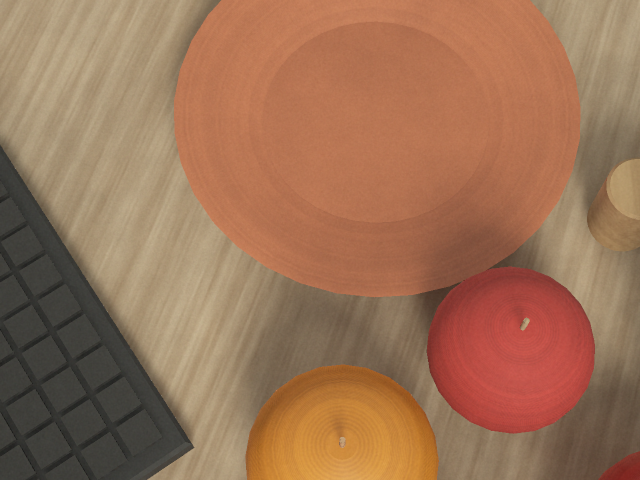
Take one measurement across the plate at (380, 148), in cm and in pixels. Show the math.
Physical span ≈ 20.5 cm
Opposite edges: (178, 148), (577, 148)
Apparent span = 577 − 178 = 399 px
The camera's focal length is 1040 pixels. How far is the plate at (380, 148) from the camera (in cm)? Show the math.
Distance = focal length × physical span / apparent span = 1040 × 20.5 / 399 = 53.4 cm
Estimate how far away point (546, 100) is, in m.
0.549
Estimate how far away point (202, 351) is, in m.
0.517
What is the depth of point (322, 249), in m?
0.522
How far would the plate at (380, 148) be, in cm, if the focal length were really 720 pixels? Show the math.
Distance = focal length × physical span / apparent span = 720 × 20.5 / 399 = 37.0 cm
